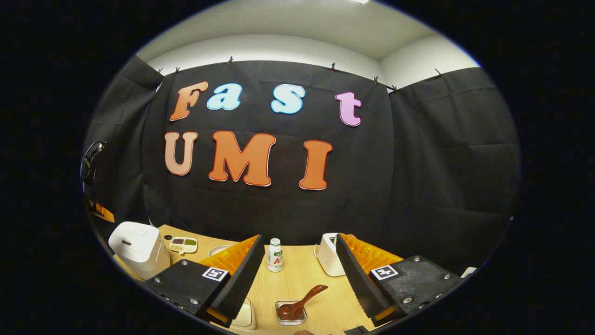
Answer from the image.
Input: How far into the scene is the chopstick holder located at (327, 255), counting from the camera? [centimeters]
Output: 50.3 centimeters.
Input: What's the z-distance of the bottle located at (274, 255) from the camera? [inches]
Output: 18.3 inches.
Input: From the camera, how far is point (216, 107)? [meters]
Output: 0.689 meters.
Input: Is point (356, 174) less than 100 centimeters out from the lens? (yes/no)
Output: Yes.
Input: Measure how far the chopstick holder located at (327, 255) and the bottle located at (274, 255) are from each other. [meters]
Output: 0.212 meters.
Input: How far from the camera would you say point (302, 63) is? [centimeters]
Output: 77.4 centimeters.
